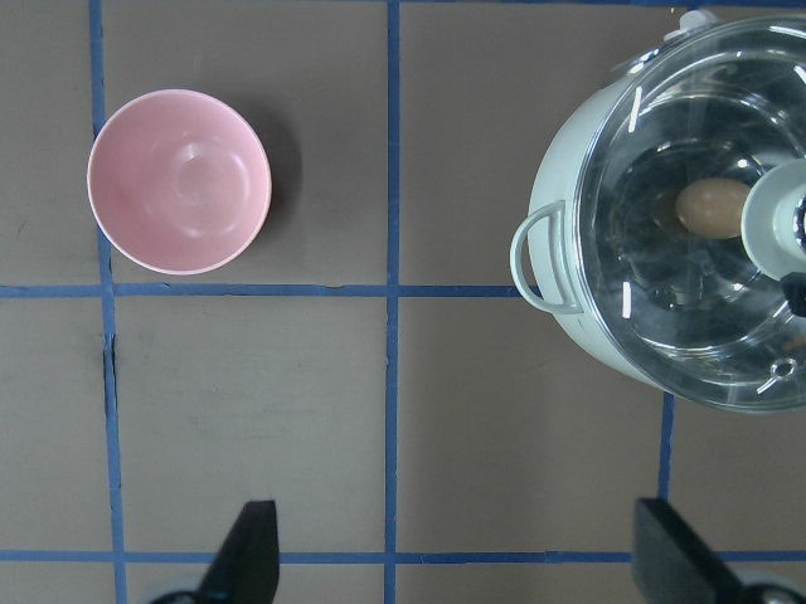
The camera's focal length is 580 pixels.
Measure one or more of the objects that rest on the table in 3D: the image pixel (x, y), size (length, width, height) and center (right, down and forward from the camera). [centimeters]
1. pink bowl: [179, 183]; [13.2, 12.9, 5.2]; [-16.8, -9.2, 46.0] cm

